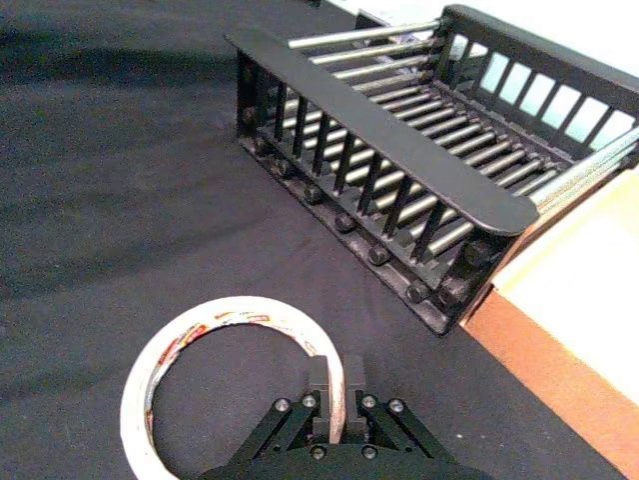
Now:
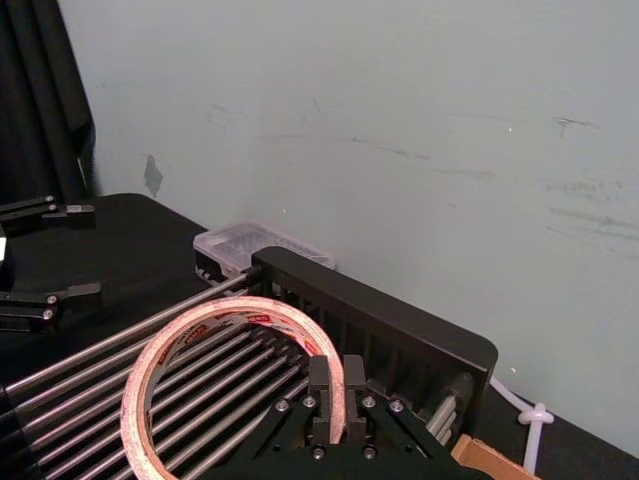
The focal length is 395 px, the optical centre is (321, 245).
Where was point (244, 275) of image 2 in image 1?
[437, 22]
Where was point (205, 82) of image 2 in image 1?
out of view
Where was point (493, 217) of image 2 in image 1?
out of view
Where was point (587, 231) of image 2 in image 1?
out of view
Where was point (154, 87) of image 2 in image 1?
out of view
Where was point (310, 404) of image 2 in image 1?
on the gripper
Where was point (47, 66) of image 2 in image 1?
out of view
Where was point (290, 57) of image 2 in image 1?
out of view
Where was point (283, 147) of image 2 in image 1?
out of view
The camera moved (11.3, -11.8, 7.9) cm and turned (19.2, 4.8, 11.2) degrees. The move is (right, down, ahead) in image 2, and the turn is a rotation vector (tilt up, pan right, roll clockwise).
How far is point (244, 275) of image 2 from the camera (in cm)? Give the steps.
Same point in image 1: (437, 22)
Lens distortion: small
Without the rotation = (437, 22) rotated by (-19.2, -4.8, -11.2) degrees = (363, 163)
Parallax in x = 363 - 244 = 119 px
Pixels from centre = 363 - 321 = 42 px
Depth = (focal length * move right - pixels from centre * move ahead) / parallax = (395 * 11.3 - 42 * 7.9) / 119 = (4463.5 - 331.8) / 119 = 4131.7 / 119 = 34.7 cm
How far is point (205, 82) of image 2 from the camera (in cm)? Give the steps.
Same point in image 1: out of view, so can't triangulate
Depth: about 51.6 cm
